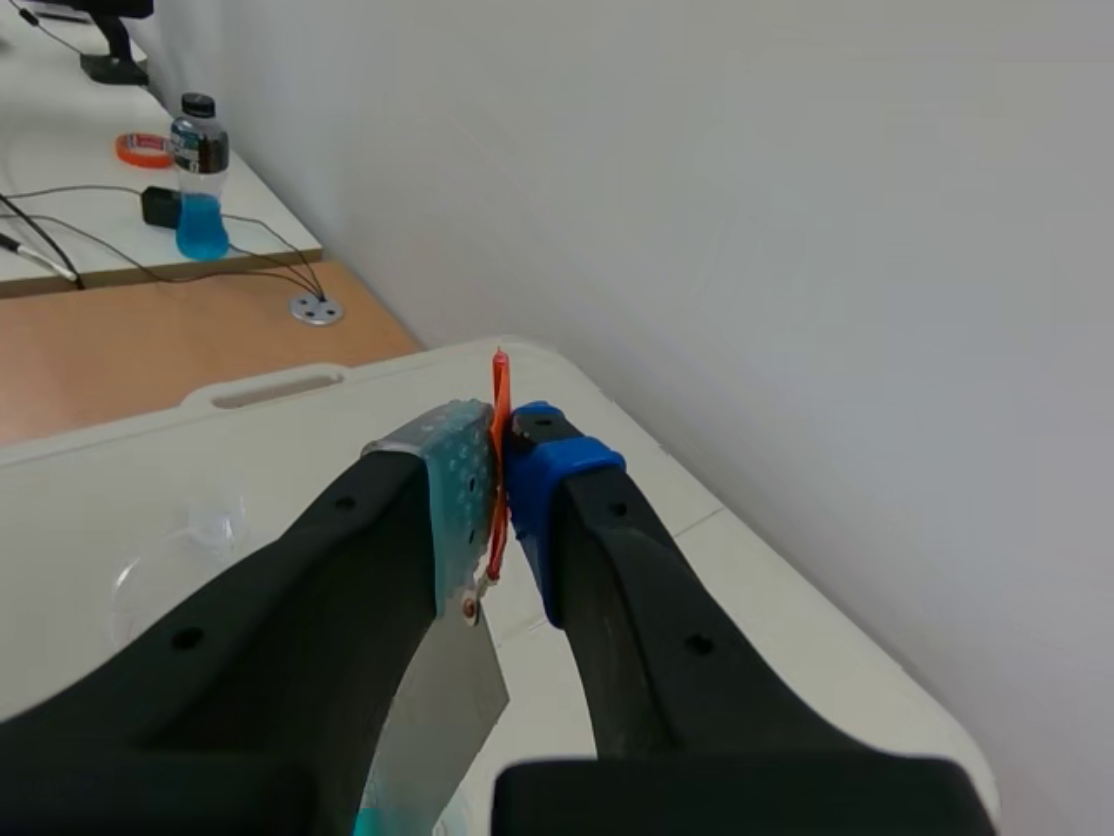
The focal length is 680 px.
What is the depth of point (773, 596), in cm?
53.5
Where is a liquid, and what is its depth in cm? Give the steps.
Pixel: (202, 235)
Endpoints: (202, 194), (202, 260)
Size in pixels = 260 - 194 = 66 px
True size ≈ 9.4 cm
Depth = focal length * true size / size in pixels = 680 * 9.4 / 66 = 96.8 cm
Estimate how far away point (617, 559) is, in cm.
7.9
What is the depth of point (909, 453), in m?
0.553
